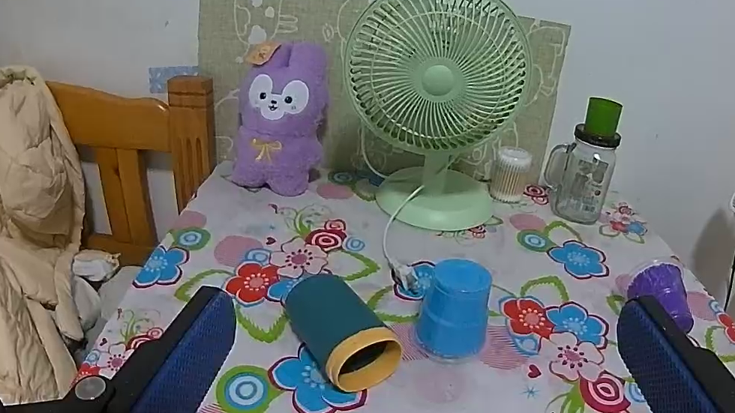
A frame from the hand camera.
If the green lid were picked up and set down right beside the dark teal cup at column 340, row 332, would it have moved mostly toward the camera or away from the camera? toward the camera
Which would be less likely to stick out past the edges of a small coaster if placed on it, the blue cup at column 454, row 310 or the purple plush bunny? the blue cup
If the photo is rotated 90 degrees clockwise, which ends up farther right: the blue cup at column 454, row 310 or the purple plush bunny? the purple plush bunny
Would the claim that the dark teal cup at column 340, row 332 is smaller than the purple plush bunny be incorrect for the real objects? no
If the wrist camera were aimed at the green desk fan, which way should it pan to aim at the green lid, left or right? right
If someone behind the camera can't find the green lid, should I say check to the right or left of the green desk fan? right
